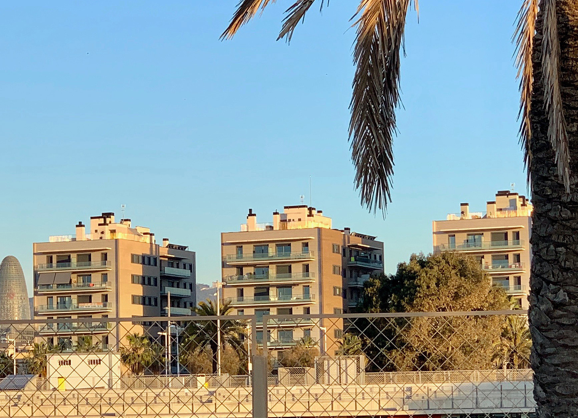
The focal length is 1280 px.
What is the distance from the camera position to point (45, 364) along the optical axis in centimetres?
1031

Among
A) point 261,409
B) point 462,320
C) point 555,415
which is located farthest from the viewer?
point 462,320

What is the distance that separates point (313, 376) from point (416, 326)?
113cm

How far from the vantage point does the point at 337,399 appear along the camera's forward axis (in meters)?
9.92

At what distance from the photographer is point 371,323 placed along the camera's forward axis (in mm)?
9746

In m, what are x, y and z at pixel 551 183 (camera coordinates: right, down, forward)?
(1.70, -0.17, 8.45)

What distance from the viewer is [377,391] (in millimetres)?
9863

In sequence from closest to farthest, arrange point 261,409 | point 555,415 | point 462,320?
point 555,415 < point 261,409 < point 462,320

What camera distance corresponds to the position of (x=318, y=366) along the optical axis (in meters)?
9.94

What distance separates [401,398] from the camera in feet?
33.9

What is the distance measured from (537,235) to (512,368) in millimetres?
4174

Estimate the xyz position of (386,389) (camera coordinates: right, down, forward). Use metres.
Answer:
(0.74, 1.37, 9.73)

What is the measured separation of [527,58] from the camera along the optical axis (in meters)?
9.67

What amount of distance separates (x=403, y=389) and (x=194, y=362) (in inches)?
65.0

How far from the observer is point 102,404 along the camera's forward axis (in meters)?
10.1

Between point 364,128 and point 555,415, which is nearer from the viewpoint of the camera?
point 555,415

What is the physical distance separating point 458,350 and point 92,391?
11.7 feet

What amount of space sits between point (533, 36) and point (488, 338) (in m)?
5.38

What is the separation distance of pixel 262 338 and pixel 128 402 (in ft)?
4.10

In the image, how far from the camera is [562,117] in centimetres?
814

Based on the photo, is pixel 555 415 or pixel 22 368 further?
pixel 22 368

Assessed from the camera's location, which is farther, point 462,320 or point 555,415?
point 462,320

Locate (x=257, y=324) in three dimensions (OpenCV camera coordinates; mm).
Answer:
(-239, 872, 9624)
